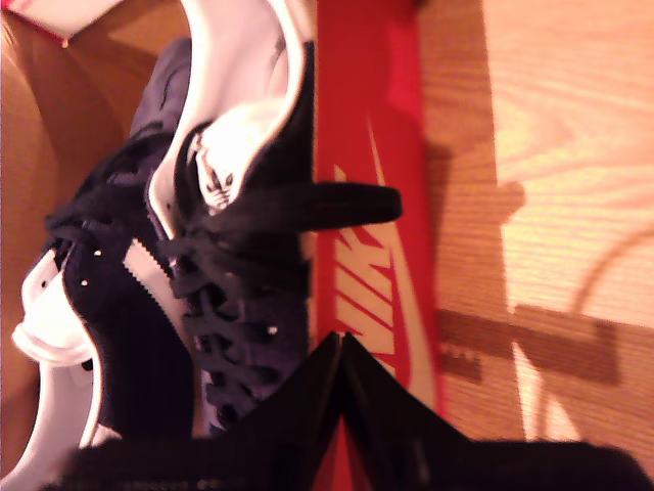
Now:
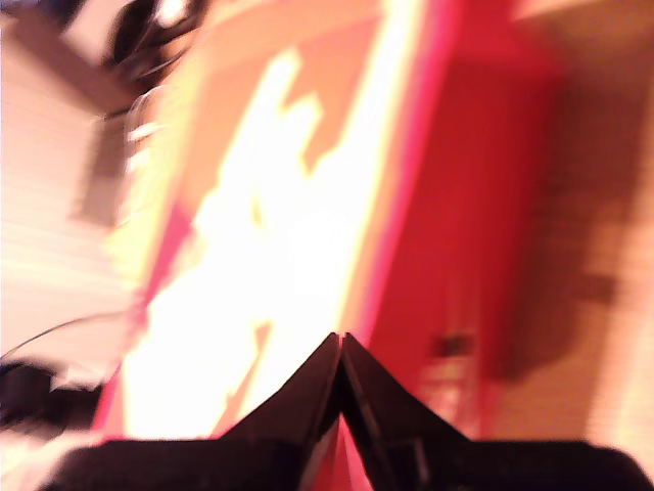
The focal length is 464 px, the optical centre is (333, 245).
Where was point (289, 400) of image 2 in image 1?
on the gripper
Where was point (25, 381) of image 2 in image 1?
out of view
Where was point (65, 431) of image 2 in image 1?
out of view
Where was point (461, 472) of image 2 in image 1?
on the gripper
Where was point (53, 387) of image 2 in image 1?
out of view
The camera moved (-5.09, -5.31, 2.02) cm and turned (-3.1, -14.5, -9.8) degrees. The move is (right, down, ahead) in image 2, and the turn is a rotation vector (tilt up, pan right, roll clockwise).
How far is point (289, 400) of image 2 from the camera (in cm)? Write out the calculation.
Match in image 1: it moves with the camera, so can't triangulate
Depth by eye ≈ 9.1 cm
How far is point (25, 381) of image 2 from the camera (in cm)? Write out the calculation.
Match in image 1: out of view, so can't triangulate
Depth by eye ≈ 53.5 cm
